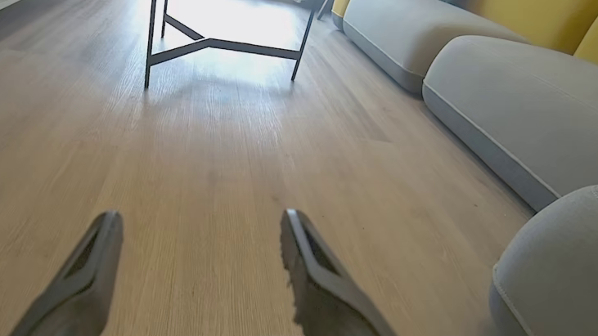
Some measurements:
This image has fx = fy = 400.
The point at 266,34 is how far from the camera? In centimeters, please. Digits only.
229.5
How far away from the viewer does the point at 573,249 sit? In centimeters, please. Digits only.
65.3
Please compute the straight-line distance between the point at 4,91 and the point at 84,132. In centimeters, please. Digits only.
35.0
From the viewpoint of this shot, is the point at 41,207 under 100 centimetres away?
Yes.
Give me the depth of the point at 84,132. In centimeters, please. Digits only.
103.0
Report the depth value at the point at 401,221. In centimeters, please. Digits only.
108.2
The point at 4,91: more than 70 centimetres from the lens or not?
Yes.
